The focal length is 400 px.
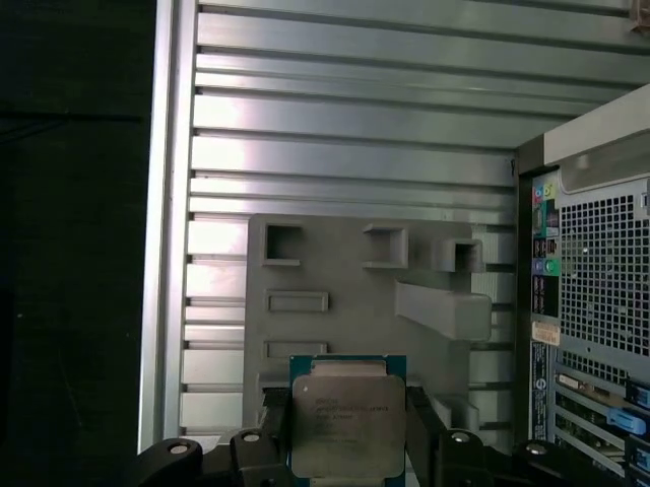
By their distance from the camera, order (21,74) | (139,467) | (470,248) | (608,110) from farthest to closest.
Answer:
(21,74)
(470,248)
(608,110)
(139,467)

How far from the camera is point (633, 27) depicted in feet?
1.40

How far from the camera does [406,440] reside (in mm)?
146

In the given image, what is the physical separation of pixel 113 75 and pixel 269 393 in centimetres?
130.5

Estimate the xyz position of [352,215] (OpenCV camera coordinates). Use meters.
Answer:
(0.029, -0.031, 0.392)

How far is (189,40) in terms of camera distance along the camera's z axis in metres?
0.38

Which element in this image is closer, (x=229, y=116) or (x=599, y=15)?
(x=229, y=116)

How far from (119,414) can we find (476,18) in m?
1.27

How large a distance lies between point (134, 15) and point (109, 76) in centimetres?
20.0

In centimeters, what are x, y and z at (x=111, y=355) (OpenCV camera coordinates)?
(-61.3, 31.3, 115.8)

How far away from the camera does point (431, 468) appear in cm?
11.4

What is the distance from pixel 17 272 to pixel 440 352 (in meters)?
1.24

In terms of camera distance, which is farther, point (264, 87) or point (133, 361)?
point (133, 361)

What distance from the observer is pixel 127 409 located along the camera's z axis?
1.15 m

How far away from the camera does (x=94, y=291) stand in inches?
45.80

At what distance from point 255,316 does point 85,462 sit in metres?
1.14

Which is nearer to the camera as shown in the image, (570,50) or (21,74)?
(570,50)

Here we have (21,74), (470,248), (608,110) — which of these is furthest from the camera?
(21,74)

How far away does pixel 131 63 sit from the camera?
3.857ft

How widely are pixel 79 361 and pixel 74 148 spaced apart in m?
0.62

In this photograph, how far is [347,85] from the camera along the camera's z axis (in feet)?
1.30

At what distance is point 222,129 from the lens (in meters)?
0.38

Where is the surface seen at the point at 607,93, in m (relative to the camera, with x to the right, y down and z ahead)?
(0.304, -0.165, 0.426)
